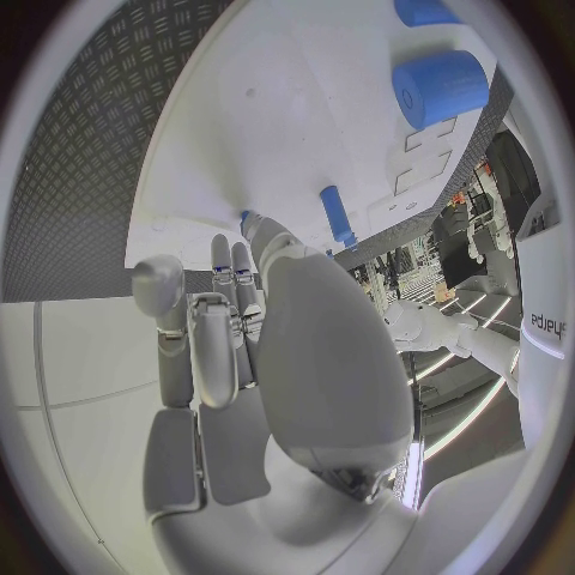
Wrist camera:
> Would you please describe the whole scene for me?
A grey and white robotic hand reaches over a white work surface that holds several blue, mostly cylindrical pieces. Dark patterned material borders the surface, and another robot arm and bright light strips can be seen to the right. The view is round and distorted, as if taken through a fisheye lens.
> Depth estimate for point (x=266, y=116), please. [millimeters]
66 millimeters.
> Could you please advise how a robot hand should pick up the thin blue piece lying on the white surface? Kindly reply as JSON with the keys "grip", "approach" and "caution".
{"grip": "pinch it across its narrow sides between the thumb and a finger", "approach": "come in from above the white surface", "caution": "close gently so it does not roll or slip away"}
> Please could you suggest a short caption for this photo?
Robot hand at work among blue parts
